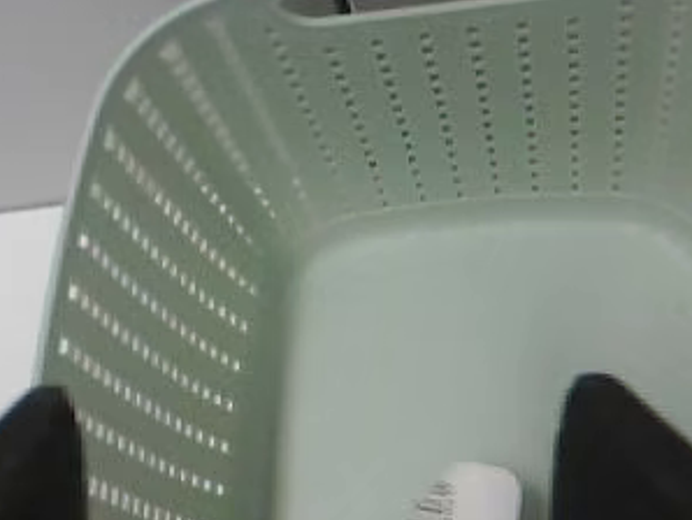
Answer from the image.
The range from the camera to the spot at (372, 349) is 27.5 centimetres.
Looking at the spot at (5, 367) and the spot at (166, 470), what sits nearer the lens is the spot at (166, 470).
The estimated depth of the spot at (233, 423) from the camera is 25.7 centimetres.
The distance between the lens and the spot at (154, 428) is 22.7 centimetres.
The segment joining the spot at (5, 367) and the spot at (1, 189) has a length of 4.7 centimetres.
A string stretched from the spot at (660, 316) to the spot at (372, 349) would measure 6.7 centimetres.
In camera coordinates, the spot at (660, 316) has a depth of 26.4 centimetres.
